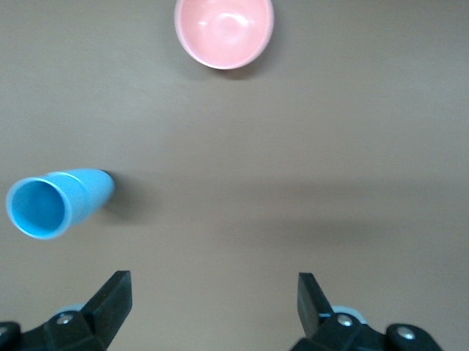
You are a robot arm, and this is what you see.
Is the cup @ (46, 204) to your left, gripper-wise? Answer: yes
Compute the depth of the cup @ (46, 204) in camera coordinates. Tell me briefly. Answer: 408 mm or so.
